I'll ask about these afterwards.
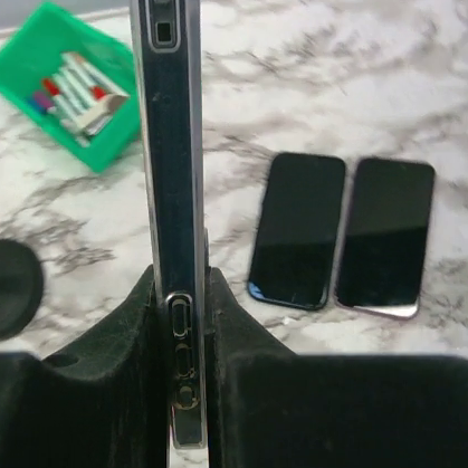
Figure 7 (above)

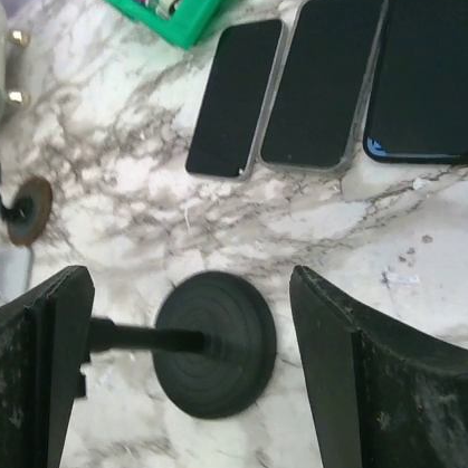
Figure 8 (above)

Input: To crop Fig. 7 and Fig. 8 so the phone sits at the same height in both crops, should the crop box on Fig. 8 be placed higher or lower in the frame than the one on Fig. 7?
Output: higher
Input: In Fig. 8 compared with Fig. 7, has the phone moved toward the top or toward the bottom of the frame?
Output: toward the top
